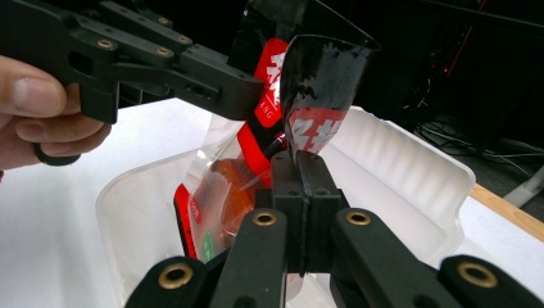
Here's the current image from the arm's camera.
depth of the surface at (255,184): 123 mm
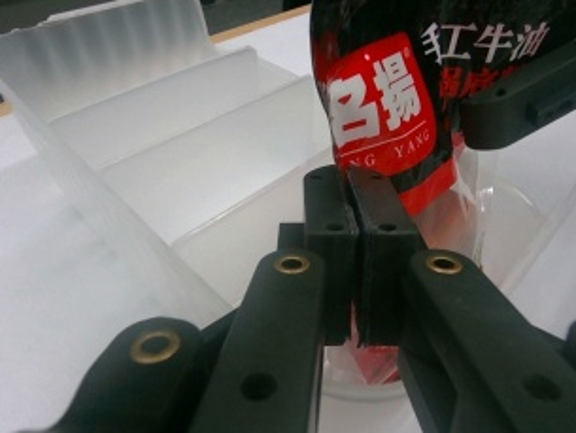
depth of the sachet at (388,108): 101 mm
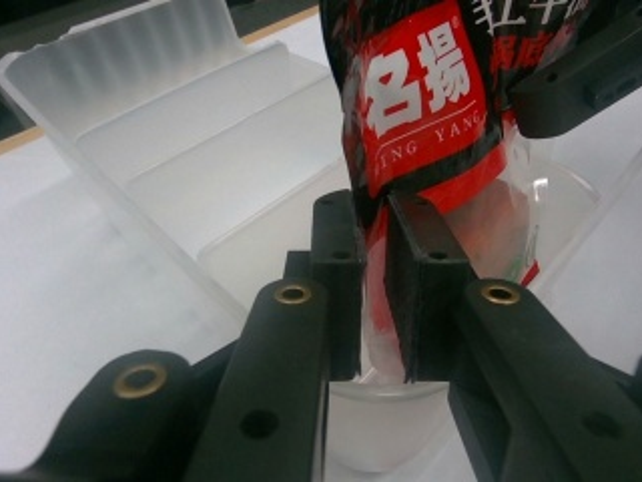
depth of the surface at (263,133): 216 mm
